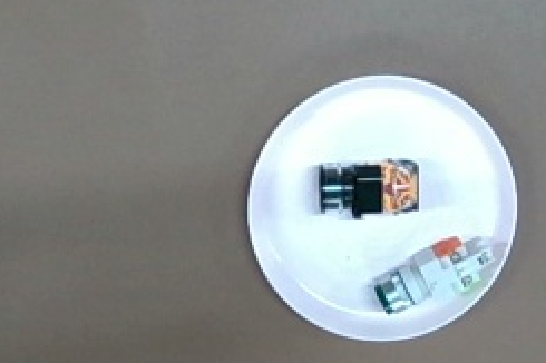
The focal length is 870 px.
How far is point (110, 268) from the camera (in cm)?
62.3
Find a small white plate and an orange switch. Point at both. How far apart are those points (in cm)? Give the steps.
Small white plate: at (313, 257), depth ≈ 61.5 cm
Orange switch: at (368, 185), depth ≈ 58.1 cm
Difference across the image ≈ 6.1 cm
Depth difference = 61.5 - 58.1 = 3.4 cm
Straight-line distance = sqrt(difference across the image^2 + depth difference^2) = sqrt(6.1^2 + 3.4^2) = 7.0 cm
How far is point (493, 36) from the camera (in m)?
0.584
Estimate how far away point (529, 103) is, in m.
0.593
